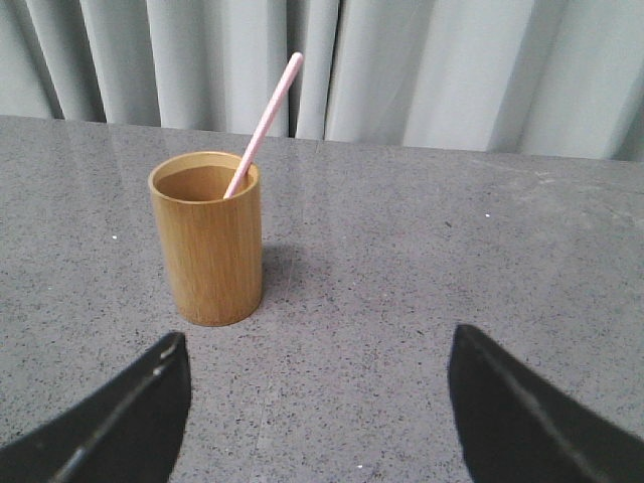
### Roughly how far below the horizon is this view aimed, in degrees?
38

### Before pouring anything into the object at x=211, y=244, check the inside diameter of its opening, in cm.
7.5

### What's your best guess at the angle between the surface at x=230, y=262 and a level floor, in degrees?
88

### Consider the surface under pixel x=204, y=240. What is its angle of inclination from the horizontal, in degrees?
89

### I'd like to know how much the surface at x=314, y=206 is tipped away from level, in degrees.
0

